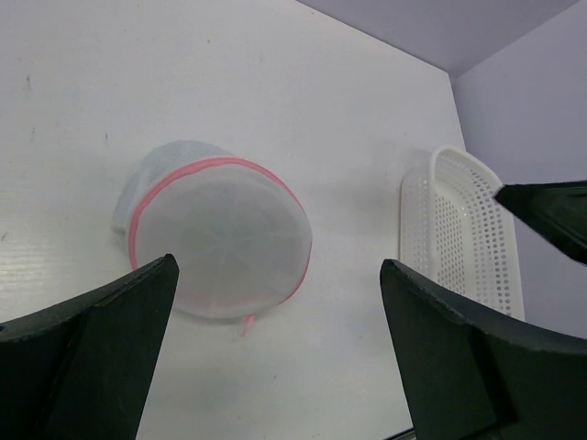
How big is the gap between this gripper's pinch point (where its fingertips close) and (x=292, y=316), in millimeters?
323

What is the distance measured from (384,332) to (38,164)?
1.585 feet

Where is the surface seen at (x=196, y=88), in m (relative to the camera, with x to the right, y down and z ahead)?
(-0.123, -0.172, 0.460)

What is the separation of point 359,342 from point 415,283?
0.42 metres

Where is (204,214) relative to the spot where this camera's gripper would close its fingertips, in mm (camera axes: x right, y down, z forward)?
(-65, -24, 139)

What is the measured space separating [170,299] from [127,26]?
418mm

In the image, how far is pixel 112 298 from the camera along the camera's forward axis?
9.8 centimetres

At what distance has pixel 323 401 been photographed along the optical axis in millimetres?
450

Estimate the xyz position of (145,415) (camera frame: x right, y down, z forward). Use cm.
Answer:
(-14.0, 18.5, 34.0)

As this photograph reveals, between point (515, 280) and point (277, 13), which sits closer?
point (277, 13)

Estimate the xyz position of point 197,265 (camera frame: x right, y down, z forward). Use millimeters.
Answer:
(-81, 37, 308)

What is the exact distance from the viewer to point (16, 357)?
2.52 inches

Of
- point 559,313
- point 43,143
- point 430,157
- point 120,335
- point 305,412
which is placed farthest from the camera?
point 559,313

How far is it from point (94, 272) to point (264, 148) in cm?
26.4

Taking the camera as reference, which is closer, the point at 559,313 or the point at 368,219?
the point at 368,219

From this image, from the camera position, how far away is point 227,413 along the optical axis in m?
0.38

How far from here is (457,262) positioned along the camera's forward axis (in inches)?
26.51

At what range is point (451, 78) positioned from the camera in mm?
881

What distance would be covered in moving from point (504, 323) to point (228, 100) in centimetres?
46.3

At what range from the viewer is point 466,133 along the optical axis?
0.86m

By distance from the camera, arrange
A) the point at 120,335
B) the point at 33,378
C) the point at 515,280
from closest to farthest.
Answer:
the point at 33,378 → the point at 120,335 → the point at 515,280

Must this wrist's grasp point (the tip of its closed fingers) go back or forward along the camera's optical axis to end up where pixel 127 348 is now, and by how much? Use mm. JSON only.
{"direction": "back", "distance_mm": 44}

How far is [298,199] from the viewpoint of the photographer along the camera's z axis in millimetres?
508

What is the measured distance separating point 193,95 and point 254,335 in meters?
0.31

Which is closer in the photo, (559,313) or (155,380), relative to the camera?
(155,380)

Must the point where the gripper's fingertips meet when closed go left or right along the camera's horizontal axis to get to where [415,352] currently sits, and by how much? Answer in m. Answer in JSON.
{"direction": "right", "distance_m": 0.044}

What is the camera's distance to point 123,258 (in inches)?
14.29
